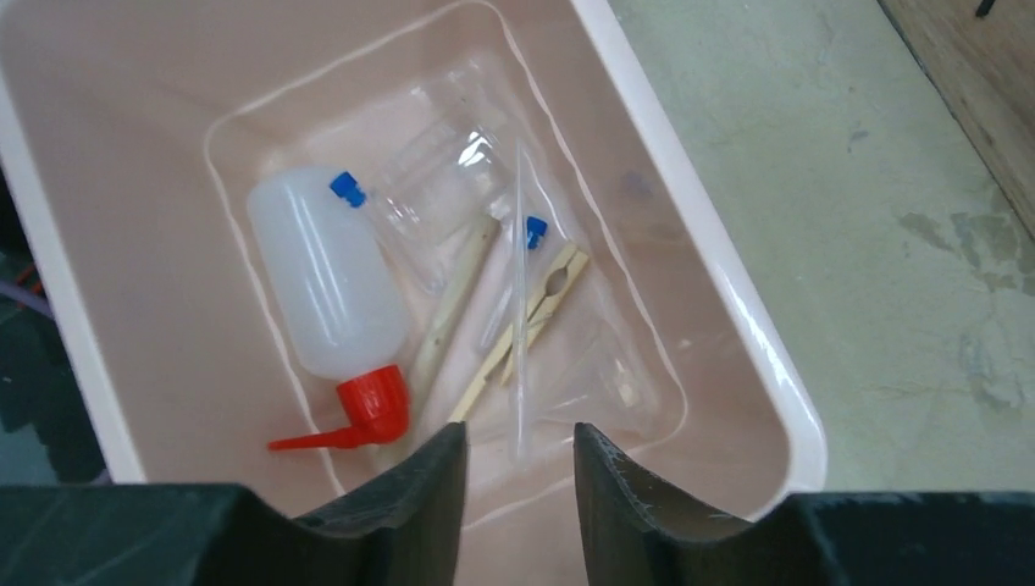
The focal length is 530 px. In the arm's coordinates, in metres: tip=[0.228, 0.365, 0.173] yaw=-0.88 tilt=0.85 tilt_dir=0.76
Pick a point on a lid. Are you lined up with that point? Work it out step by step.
Lid: at (347, 189)
Where the gripper would land if lowered straight down: (540, 394)
Offset right in the picture ≈ -0.097 m
Offset up in the picture ≈ 0.107 m
Picture right, in the arm's axes = (cos(yaw), sin(yaw)) = (cos(-0.88), sin(-0.88)) = (0.637, -0.771)
Picture up, in the arm's axes = (-sin(yaw), cos(yaw)) = (0.771, 0.637)
Move = offset right · picture right + offset up · picture up = -0.097 · (0.637, -0.771) + 0.107 · (0.771, 0.637) = (0.021, 0.143) m
Target = tip + move = (0.228, 0.365) + (0.021, 0.143) = (0.249, 0.508) m
Length of the move = √(0.021² + 0.143²) = 0.145 m
Lined up (within 0.02 m)? 0.145 ≥ 0.02, so no
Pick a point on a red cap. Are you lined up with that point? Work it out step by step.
Red cap: at (371, 396)
Where the gripper would land if lowered straight down: (540, 394)
Offset right in the picture ≈ -0.085 m
Offset up in the picture ≈ 0.001 m
Picture right, in the arm's axes = (cos(yaw), sin(yaw)) = (cos(-0.88), sin(-0.88)) = (0.637, -0.771)
Picture up, in the arm's axes = (-sin(yaw), cos(yaw)) = (0.771, 0.637)
Move = offset right · picture right + offset up · picture up = -0.085 · (0.637, -0.771) + 0.001 · (0.771, 0.637) = (-0.053, 0.066) m
Target = tip + move = (0.228, 0.365) + (-0.053, 0.066) = (0.175, 0.431) m
Length of the move = √((-0.053)² + 0.066²) = 0.085 m
Lined up (within 0.02 m)? 0.085 ≥ 0.02, so no
